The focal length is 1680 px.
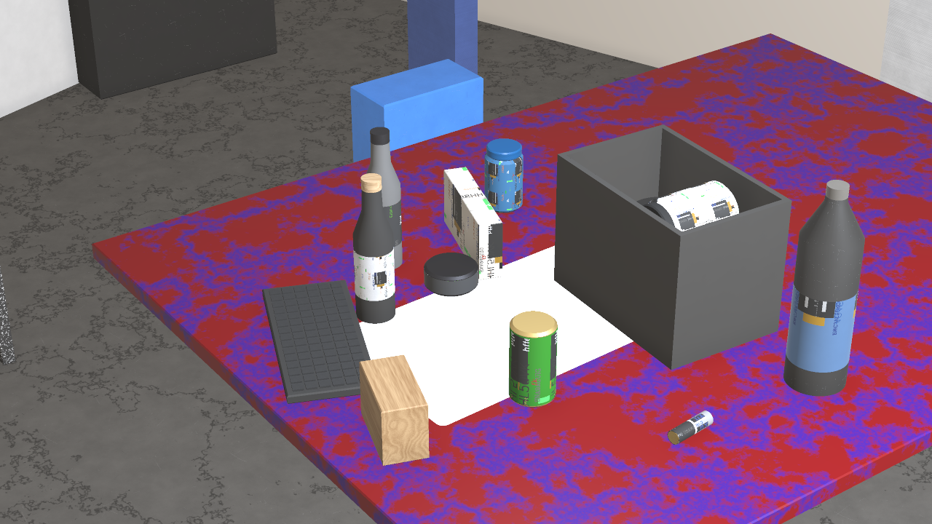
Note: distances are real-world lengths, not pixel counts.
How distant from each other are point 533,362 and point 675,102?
42.18 inches

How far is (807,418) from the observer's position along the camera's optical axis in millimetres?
2304

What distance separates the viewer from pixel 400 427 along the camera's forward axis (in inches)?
86.20

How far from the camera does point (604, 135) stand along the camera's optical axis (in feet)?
10.13

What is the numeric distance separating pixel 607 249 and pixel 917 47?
61.74 inches

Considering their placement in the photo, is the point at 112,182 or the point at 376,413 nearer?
the point at 376,413

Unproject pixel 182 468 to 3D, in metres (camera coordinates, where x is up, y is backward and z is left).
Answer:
(-0.437, -3.549, 0.601)

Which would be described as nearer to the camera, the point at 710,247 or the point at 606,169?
the point at 710,247

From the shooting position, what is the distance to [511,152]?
9.091 ft

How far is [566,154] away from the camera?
252.1 cm

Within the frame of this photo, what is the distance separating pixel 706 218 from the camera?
240.4 centimetres

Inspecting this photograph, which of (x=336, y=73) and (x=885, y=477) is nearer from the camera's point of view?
(x=885, y=477)

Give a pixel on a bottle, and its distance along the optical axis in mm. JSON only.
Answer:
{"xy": [373, 256], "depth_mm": 2463}

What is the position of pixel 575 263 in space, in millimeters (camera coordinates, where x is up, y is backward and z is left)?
(-3, -2562, -168)

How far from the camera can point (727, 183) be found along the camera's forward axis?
2496 mm

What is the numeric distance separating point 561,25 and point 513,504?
3593 mm

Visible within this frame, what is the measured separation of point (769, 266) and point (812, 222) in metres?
0.18

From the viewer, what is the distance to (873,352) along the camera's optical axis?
244.9cm

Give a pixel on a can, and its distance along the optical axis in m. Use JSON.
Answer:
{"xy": [451, 274], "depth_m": 2.578}
